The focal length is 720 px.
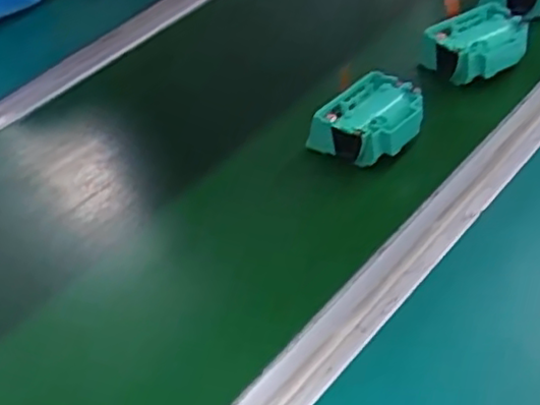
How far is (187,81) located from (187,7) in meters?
0.10

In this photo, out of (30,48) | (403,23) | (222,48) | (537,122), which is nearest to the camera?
(537,122)

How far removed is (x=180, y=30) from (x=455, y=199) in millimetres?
415

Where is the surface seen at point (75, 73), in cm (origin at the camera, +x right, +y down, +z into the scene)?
(-20.7, -13.7, 77.2)

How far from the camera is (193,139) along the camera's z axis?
0.93m

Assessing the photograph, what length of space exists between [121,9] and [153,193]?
273mm

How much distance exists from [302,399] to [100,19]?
73.9cm

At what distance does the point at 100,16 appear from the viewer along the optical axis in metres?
1.00

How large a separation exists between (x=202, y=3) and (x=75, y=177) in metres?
0.26

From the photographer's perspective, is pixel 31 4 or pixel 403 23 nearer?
pixel 403 23

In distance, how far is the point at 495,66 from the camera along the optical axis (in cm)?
59.7

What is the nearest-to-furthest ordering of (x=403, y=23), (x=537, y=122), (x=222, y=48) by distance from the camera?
(x=537, y=122) < (x=403, y=23) < (x=222, y=48)

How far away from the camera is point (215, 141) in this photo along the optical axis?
0.96m

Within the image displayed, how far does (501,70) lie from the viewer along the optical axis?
600mm

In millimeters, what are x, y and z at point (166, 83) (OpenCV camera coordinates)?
(-123, -141, 856)

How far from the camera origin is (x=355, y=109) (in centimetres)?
57.1

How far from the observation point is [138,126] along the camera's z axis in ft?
2.88

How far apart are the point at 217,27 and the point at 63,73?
0.18 meters

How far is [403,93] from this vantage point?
56.4 cm

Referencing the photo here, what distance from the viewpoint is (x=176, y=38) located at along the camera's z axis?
0.81 m

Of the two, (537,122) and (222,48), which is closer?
(537,122)

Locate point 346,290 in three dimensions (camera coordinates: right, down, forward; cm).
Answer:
(5.0, 5.8, 47.1)
